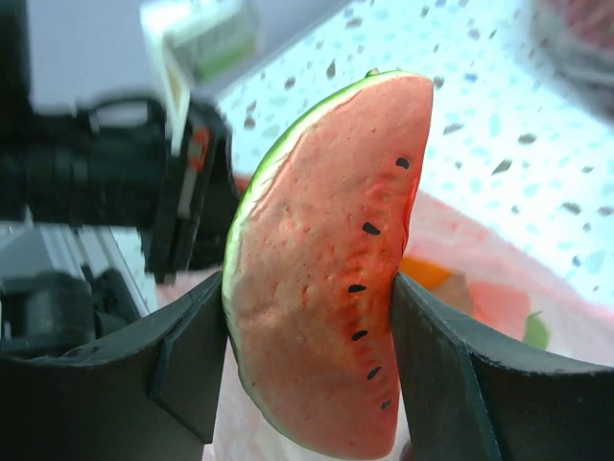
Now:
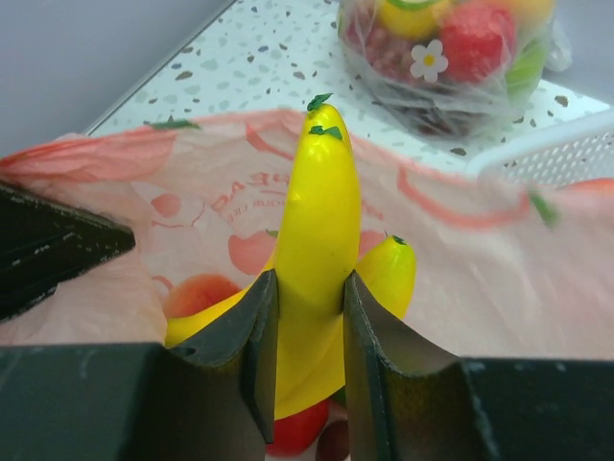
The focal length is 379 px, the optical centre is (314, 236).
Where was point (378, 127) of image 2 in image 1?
[554, 102]
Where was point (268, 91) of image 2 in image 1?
[435, 48]
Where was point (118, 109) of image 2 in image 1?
[287, 48]
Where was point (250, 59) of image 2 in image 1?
[425, 11]
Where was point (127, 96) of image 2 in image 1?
[297, 37]
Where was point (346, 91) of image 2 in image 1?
[525, 57]
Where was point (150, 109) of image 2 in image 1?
[315, 52]
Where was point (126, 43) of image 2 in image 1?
out of view
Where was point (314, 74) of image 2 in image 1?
[492, 34]
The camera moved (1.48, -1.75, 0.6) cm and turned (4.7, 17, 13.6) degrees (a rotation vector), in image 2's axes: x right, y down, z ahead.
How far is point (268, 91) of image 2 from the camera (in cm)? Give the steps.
Match in image 1: (435, 48)
Lens distortion: small
Without the rotation = (435, 48) rotated by (-4.7, -17, -13.6) degrees = (277, 82)
Disparity in x = 277 - 268 = 9 px, too small to triangulate
Depth ~ 52.3 cm
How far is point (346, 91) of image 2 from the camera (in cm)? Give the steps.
Match in image 1: (525, 57)
Lens distortion: small
Without the rotation = (525, 57) rotated by (-4.7, -17, -13.6) degrees = (355, 82)
Disparity in x = 355 - 346 = 9 px, too small to triangulate
Depth ~ 51.3 cm
